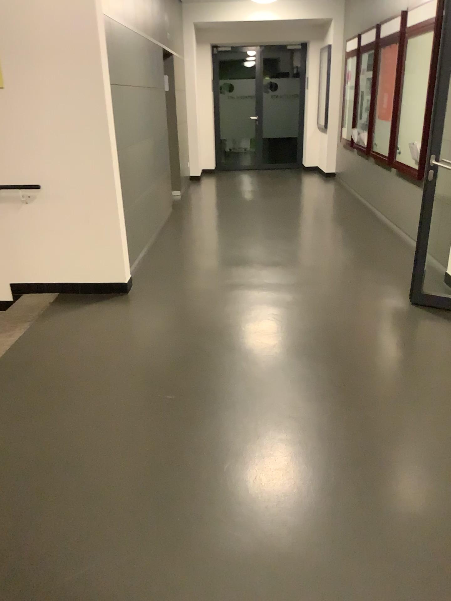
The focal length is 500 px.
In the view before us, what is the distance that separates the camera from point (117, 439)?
233 cm

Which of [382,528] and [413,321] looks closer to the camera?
[382,528]

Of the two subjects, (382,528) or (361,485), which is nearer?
(382,528)

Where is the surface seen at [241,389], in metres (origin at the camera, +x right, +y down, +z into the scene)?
(0.09, 0.52, 2.70)

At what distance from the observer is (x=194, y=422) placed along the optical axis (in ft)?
8.00

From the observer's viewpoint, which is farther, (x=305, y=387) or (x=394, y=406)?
(x=305, y=387)

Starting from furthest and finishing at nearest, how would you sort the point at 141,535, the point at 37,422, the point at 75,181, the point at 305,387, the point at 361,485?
the point at 75,181
the point at 305,387
the point at 37,422
the point at 361,485
the point at 141,535

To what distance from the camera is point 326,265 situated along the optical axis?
4.57m

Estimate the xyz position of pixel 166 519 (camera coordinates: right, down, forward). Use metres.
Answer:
(-0.22, 0.84, 1.87)

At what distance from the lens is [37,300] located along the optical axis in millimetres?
3973

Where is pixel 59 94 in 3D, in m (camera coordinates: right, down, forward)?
(-1.18, -1.43, 3.56)

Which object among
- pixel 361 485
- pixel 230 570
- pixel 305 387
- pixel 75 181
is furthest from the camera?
pixel 75 181

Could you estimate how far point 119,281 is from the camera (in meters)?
4.11

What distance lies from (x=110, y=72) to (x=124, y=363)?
8.01 ft

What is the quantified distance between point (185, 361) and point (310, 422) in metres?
0.91

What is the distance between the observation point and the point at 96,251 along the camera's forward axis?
13.1ft

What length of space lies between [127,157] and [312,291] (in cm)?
201

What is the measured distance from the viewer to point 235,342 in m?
3.21

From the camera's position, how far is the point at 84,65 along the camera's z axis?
349 centimetres

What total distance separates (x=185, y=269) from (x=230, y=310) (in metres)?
1.00

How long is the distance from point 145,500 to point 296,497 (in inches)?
23.3

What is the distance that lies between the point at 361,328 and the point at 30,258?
2.64 metres

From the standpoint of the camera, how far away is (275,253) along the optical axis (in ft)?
16.3
